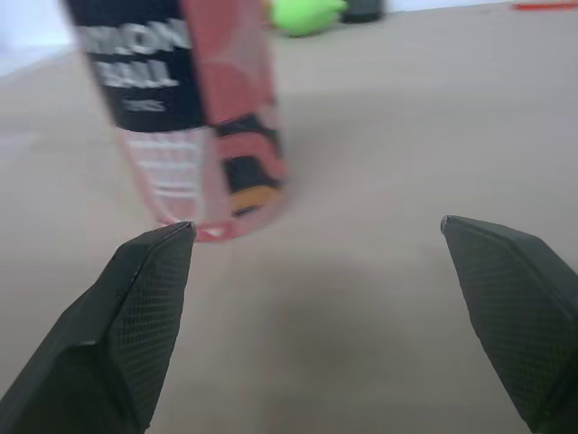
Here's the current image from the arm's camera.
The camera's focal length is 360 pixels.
(1) How far away does the tube near (203, 118) sit from the point where this was shot?
Solution: approximately 12.8 cm
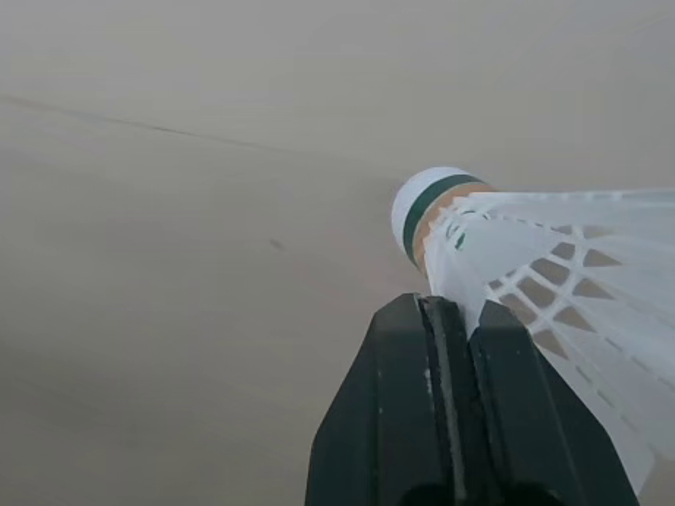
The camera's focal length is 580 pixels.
(2) How far away does the point at (646, 275) sit from the point where this was shot?
Solution: approximately 12.2 cm
